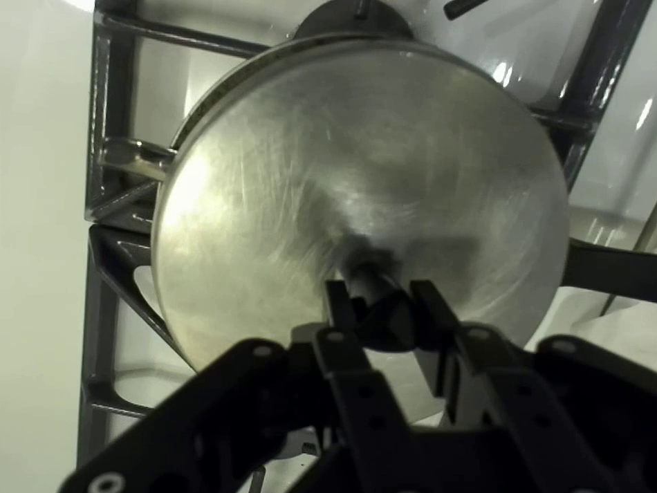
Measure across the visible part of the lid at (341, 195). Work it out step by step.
Physical span ≈ 14.3 cm
Endpoints: (154, 211), (563, 178)
Span in pixels = √((563 - 154)² + (211 - 178)²) = 410 px
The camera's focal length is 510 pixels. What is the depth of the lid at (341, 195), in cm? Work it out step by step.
Depth = focal length × physical span / span in pixels = 510 × 14.3 / 410 = 17.8 cm
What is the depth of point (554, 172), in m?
0.177
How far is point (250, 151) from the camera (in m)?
0.166
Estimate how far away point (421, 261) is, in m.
0.182
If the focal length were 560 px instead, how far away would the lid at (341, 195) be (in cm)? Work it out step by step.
Depth = focal length × physical span / span in pixels = 560 × 14.3 / 410 = 19.5 cm
